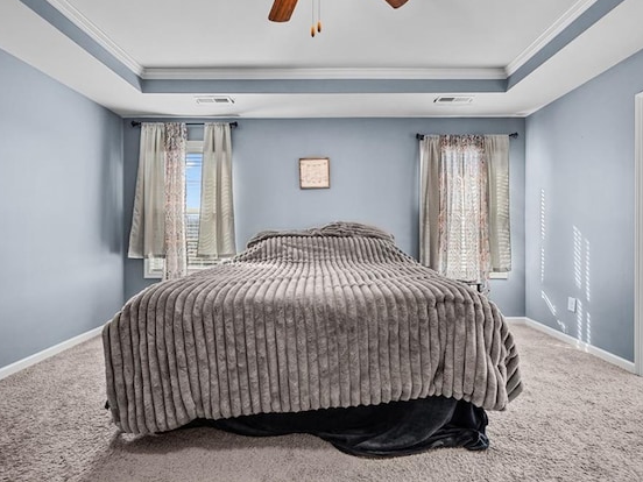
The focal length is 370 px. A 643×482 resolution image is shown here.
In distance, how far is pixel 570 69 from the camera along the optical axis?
9.51 ft

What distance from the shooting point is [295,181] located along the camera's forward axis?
13.5ft

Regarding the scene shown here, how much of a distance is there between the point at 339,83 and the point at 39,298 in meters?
3.08

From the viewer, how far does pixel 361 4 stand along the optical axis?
238 cm

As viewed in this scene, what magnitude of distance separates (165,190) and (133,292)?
3.95 ft

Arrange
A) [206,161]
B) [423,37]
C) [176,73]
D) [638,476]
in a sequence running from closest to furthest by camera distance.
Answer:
[638,476], [423,37], [176,73], [206,161]

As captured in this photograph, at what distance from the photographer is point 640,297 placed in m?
2.61

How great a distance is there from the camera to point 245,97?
3.45m

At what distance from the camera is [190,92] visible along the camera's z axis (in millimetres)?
3380

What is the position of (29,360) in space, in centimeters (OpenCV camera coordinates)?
(-217, 89, 275)

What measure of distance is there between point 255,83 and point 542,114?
2.93 meters

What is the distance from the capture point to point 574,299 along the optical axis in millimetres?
3285

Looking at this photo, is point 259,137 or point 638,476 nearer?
point 638,476

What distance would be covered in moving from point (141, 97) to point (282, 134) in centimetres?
142

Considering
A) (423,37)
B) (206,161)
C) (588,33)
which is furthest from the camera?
(206,161)

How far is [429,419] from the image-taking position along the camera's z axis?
1.59m

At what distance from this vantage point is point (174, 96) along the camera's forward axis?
344 centimetres

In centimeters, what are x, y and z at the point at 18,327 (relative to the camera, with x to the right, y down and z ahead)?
(-220, 63, 267)

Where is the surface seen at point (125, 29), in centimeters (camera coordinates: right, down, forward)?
(-143, -154, 267)

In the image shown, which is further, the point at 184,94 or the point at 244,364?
the point at 184,94

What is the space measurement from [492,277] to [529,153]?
1.44m

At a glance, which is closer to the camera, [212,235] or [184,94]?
[184,94]

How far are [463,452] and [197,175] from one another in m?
3.65
